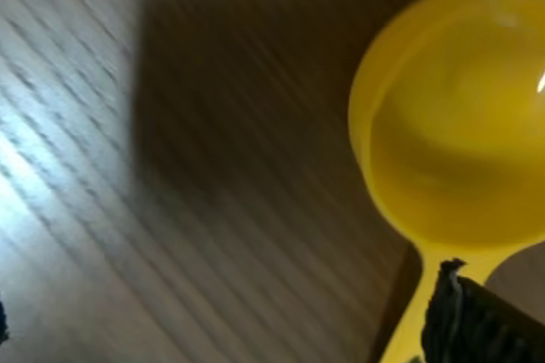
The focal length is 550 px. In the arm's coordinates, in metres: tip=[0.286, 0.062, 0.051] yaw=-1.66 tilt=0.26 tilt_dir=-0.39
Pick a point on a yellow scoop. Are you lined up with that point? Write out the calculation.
Yellow scoop: at (503, 90)
Going straight down, the gripper lands at: (196, 188)
Offset right in the picture ~ 0.080 m
Offset up in the picture ~ 0.030 m
Picture right, in the arm's axes = (cos(yaw), sin(yaw)) = (cos(-1.66), sin(-1.66)) = (-0.089, -0.996)
Picture up, in the arm's axes = (-sin(yaw), cos(yaw)) = (0.996, -0.089)
Move = offset right * picture right + offset up * picture up = 0.080 * (-0.089, -0.996) + 0.030 * (0.996, -0.089) = (0.023, -0.082) m
New position = tip + move = (0.286, 0.062) + (0.023, -0.082) = (0.309, -0.020) m
Length of the move = sqrt(0.023**2 + (-0.082)**2) = 0.085 m
Lined up (within 0.02 m)? 0.085 >= 0.02, so no
